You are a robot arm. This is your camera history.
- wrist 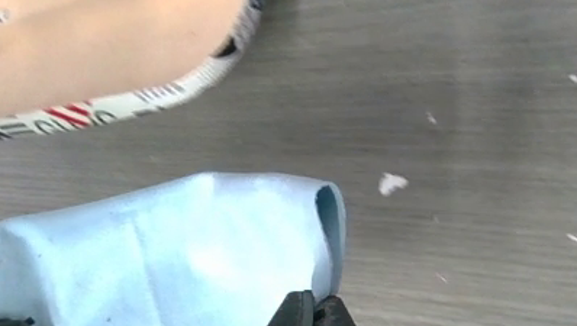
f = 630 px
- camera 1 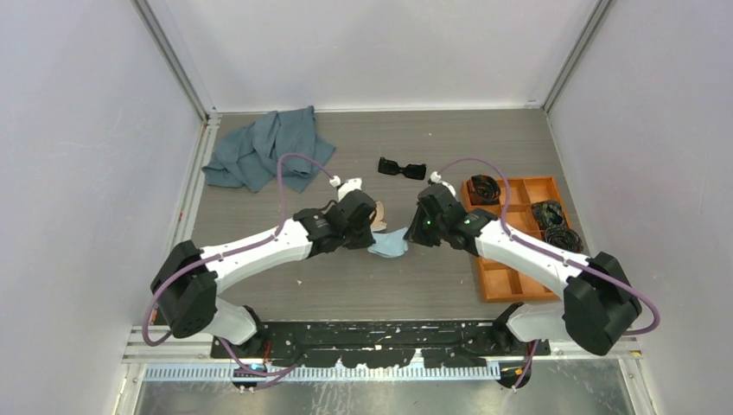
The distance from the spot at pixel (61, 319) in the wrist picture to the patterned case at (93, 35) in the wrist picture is 11.7 centimeters.
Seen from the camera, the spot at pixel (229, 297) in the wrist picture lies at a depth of 16.1 centimeters.
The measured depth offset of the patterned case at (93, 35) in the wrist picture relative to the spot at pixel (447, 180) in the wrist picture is 4.5 centimeters.
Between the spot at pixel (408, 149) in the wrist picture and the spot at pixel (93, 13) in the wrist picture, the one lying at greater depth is the spot at pixel (93, 13) in the wrist picture.
